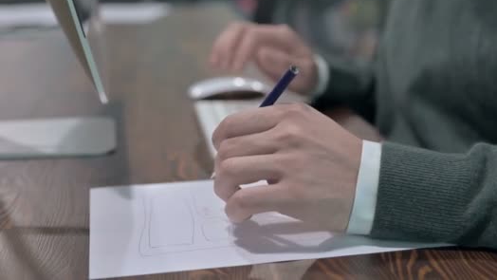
Query: How much jaw opening does the blue pencil located at x=278, y=90 require in centimetres?
Result: about 0.8 cm
Query: How far into the scene is the white shirt cuff located at x=366, y=190, counting from the camera in centimetres?
Result: about 63.1 cm
